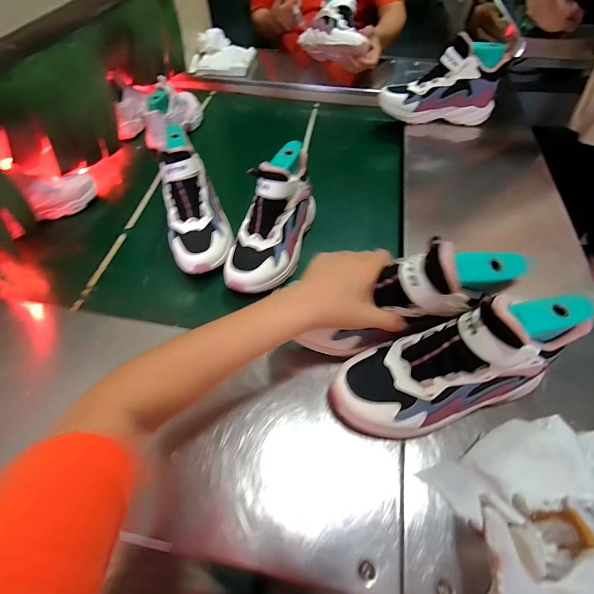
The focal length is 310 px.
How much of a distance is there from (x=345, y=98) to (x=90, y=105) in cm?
63.2

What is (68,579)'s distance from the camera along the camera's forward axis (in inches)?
6.07

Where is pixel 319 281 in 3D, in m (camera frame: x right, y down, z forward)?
(0.023, -0.016, 0.326)

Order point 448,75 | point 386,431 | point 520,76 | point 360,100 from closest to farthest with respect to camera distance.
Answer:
point 386,431, point 448,75, point 360,100, point 520,76

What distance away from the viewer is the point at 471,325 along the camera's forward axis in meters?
0.30

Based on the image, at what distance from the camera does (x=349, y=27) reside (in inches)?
31.46

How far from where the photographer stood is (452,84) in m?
0.68

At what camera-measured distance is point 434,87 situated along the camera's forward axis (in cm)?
69.5

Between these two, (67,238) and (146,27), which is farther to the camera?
(146,27)

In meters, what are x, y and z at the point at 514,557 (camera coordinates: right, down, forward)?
(0.173, 0.207, 0.250)

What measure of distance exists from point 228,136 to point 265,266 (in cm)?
80.7

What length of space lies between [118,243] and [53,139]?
206mm

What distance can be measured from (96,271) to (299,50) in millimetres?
975

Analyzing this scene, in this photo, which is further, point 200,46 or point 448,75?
point 200,46

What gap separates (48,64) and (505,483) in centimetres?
85.2

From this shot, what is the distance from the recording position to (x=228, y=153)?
1.13 meters

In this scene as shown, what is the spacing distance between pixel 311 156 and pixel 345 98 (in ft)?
0.57

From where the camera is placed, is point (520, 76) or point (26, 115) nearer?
point (26, 115)

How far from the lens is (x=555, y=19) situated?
69.4 cm

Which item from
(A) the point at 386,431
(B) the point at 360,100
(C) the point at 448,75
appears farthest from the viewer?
(B) the point at 360,100

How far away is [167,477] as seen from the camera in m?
0.48

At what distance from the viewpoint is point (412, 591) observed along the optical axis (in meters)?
0.30

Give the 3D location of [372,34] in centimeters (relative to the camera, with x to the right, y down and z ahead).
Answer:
(19.8, -68.9, 82.1)
